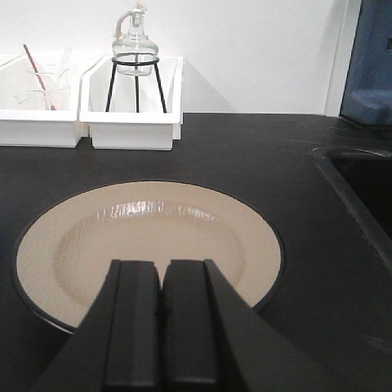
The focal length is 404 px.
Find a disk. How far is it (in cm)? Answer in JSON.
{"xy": [147, 224], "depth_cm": 41.0}
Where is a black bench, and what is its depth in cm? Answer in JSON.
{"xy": [310, 164], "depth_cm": 59.9}
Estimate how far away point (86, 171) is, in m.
0.582
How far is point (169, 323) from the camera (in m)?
0.089
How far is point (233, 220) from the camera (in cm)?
38.5
